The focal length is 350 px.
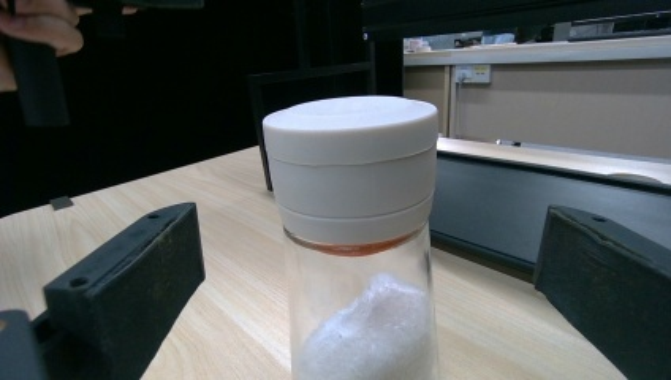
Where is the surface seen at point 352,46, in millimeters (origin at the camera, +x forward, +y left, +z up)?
(1549, -77, 646)

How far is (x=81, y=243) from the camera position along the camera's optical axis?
36.3cm

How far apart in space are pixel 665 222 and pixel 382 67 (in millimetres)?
1322

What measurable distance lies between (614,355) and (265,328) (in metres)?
0.20

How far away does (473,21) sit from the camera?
380mm

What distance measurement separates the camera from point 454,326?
8.64 inches

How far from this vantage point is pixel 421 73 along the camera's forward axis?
1832mm

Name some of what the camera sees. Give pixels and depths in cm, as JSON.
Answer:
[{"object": "jar", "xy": [353, 238], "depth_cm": 10.8}]

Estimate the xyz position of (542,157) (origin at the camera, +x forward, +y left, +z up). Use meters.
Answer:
(0.515, -0.311, 0.049)

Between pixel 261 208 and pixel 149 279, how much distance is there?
1.139 feet

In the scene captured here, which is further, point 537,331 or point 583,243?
point 537,331

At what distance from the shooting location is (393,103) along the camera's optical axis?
12.1 centimetres

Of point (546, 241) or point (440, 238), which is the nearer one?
point (546, 241)

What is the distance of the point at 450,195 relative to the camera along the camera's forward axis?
1.262ft

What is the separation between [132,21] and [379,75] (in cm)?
94.0

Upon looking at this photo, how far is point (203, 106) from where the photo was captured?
1.39m

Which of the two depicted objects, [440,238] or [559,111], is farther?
[559,111]

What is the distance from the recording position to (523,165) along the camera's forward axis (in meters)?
0.44
